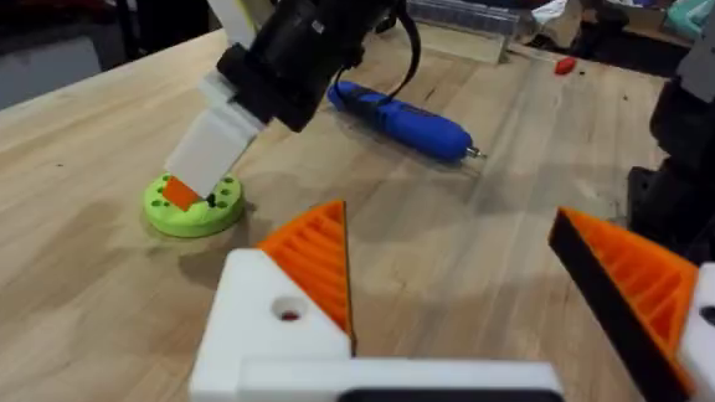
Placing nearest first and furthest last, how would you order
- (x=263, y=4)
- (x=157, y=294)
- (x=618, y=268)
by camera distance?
(x=618, y=268)
(x=263, y=4)
(x=157, y=294)

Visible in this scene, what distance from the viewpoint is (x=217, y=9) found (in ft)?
0.901

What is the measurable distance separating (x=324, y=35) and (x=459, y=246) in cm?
23.6

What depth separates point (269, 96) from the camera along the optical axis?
278 mm

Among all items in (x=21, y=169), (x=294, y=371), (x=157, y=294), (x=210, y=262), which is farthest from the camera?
(x=21, y=169)

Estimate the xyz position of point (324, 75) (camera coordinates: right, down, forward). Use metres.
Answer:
(-0.022, -0.084, 0.299)

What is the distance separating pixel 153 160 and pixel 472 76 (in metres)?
0.522

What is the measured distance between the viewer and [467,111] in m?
0.655

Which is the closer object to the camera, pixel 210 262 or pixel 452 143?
pixel 210 262

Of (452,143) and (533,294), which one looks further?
(452,143)

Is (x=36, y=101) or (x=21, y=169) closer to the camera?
(x=21, y=169)

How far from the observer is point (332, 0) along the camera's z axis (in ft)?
0.884

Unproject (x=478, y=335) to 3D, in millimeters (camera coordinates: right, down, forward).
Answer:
(92, 103, 347)

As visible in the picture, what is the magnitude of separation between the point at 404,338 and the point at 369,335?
0.086 ft

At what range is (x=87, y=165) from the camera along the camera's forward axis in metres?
0.471

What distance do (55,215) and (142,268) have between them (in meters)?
0.115

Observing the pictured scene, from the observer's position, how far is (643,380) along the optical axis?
12.3 centimetres

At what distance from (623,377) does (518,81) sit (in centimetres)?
54.8

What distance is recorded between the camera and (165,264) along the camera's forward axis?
1.223 ft

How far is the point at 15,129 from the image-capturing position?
512mm

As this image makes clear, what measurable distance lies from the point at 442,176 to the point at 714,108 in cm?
24.4

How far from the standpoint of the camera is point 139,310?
335mm

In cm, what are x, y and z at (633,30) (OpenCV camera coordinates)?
(87.2, -53.9, 144.5)
